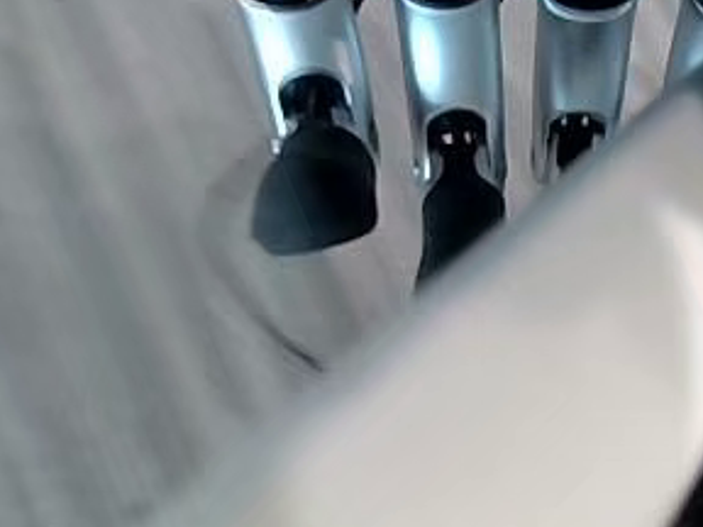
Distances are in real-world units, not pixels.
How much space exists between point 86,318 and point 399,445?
614 mm

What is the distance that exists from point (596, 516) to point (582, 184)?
30mm

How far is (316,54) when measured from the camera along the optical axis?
0.424 ft

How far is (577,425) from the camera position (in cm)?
6.2

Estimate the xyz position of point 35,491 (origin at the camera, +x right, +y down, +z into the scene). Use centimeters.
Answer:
(-21.1, 15.8, 60.3)

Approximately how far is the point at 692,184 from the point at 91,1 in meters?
0.723

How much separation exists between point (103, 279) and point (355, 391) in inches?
24.29

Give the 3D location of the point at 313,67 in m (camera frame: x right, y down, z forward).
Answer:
(-0.006, -0.032, 0.130)

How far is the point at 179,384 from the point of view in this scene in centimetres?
63.8

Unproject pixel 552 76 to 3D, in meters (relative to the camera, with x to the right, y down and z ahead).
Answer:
(0.037, -0.035, 0.135)

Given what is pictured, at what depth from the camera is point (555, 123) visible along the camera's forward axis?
0.481 ft

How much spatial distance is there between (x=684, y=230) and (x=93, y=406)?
23.79 inches

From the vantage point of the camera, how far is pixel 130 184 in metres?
0.675

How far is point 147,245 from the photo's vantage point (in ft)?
2.179

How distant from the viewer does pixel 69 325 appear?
0.638 m

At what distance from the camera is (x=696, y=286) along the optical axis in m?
0.068

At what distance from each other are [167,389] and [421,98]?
20.32 inches

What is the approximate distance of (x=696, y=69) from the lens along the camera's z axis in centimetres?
7.4
